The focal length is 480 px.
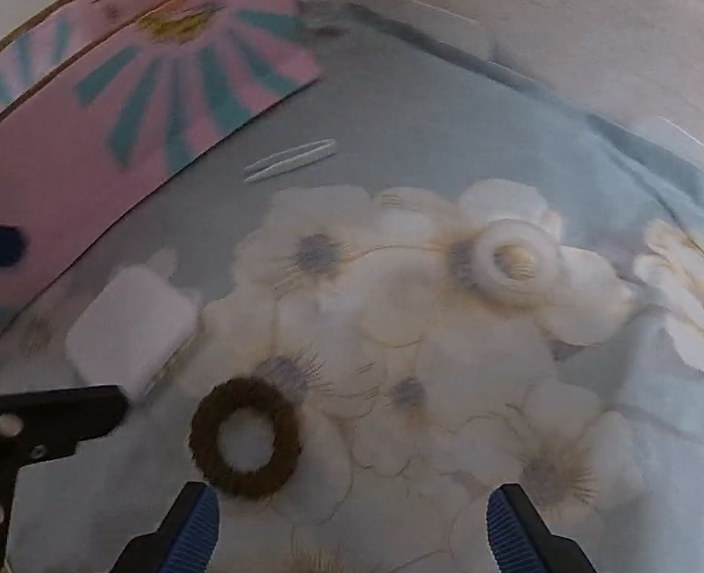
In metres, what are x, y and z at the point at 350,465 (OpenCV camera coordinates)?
(0.000, 0.063, 0.160)

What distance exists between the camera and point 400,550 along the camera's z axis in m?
0.142

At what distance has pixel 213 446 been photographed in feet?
0.548

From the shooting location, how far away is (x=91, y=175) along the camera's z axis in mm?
216

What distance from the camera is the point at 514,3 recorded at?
22.5 centimetres

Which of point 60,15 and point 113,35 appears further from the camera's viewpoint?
point 60,15

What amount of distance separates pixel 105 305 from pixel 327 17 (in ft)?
0.869

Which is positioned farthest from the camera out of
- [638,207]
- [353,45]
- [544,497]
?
[353,45]

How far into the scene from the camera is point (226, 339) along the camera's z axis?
188 mm

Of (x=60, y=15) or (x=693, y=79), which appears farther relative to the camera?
(x=60, y=15)

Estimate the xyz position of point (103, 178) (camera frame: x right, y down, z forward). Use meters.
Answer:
(-0.129, -0.061, 0.222)

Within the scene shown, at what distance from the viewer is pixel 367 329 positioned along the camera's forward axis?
0.186m

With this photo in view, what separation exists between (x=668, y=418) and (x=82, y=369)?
245 millimetres

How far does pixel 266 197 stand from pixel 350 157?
4.6 cm

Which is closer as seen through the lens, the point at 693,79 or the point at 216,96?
the point at 693,79

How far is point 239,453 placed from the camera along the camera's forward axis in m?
0.165

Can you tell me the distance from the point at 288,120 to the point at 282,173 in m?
0.044

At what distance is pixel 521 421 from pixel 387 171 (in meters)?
0.131

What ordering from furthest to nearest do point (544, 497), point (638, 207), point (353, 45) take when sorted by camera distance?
point (353, 45), point (638, 207), point (544, 497)

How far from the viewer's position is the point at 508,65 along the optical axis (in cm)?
26.0

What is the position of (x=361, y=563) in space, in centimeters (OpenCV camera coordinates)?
(0.4, 9.3, 14.1)

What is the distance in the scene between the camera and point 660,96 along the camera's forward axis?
0.610 ft

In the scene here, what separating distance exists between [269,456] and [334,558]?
45 mm
